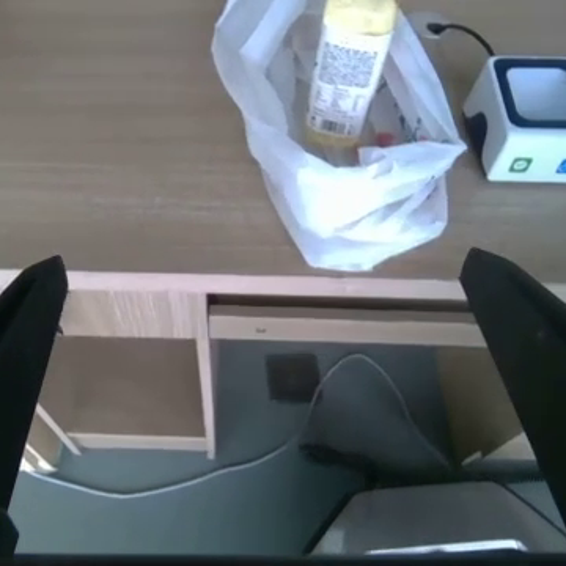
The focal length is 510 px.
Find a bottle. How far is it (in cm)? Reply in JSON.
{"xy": [368, 38], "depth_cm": 40.5}
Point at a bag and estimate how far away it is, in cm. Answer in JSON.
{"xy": [362, 213], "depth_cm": 36.5}
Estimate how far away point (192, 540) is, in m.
0.909
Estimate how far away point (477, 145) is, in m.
0.477
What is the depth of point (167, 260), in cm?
42.9
